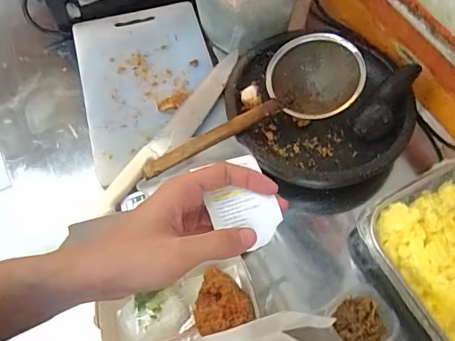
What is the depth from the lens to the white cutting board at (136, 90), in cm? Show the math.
Edge pixels: (74, 26), (106, 187)
True size across the view ≈ 28.5 cm
Size in pixels = √((106 - 74)² + (187 - 26)²) = 164 px
Focal length ≈ 440 px
Depth = focal length × true size / size in pixels = 440 × 28.5 / 164 = 76.5 cm
